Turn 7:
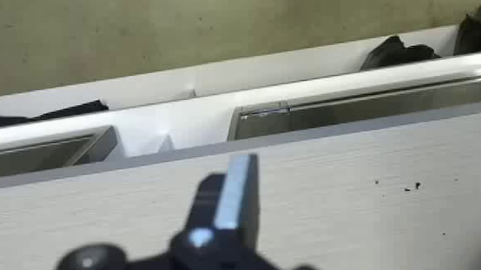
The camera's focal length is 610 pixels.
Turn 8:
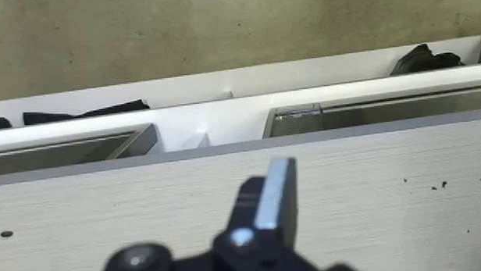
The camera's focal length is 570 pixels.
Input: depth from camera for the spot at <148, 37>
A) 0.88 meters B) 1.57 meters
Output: B
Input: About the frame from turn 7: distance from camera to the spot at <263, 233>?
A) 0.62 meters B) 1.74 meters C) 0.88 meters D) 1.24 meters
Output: A
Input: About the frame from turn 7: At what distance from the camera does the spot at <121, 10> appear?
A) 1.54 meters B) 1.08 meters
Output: A
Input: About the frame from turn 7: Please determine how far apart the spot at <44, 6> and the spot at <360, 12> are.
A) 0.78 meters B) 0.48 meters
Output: A
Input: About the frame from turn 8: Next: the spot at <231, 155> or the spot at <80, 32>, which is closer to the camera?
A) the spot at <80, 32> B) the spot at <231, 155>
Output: B
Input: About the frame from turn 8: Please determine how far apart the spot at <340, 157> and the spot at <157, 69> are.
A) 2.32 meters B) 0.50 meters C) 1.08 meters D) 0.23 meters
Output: C
